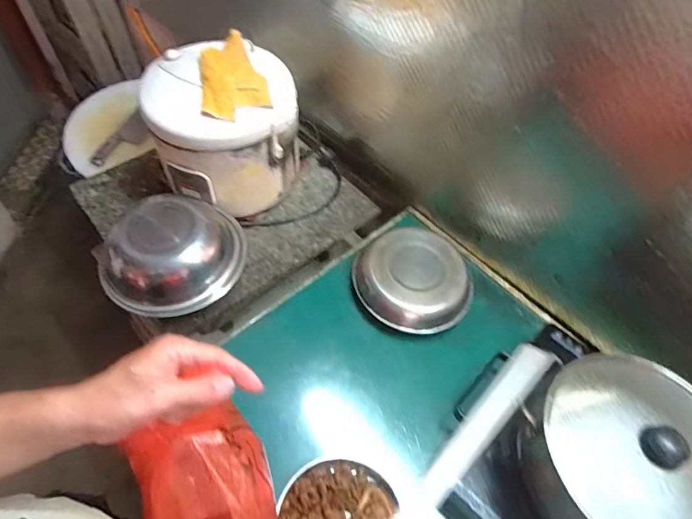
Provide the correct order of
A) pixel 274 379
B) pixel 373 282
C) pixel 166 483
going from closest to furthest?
pixel 166 483 < pixel 274 379 < pixel 373 282

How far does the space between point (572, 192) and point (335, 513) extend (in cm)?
63.7

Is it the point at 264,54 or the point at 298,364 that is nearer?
the point at 298,364

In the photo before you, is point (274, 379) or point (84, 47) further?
point (84, 47)

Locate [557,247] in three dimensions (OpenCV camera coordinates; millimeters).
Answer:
(378, -22, 796)

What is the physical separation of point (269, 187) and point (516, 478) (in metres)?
0.60

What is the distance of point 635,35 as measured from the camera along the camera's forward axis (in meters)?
0.51

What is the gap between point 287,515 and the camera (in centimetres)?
55.1

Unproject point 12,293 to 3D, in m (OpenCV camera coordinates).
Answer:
(-1.241, 0.126, 1.629)

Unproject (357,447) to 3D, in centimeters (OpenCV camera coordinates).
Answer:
(1.6, 26.0, 61.2)

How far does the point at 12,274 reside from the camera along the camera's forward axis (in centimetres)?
164.4

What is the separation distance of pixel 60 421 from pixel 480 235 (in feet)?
2.43

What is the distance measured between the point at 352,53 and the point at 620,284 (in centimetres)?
62.7

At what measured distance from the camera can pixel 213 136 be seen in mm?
683

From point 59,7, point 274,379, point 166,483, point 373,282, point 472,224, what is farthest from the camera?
point 59,7

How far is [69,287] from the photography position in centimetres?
169.6

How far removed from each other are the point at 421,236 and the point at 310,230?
0.734ft

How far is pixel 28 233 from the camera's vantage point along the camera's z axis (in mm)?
1663

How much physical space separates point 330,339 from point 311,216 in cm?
27.9

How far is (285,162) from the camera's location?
81.3 cm

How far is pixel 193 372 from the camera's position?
14.77 inches

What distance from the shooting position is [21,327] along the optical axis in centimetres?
163.5
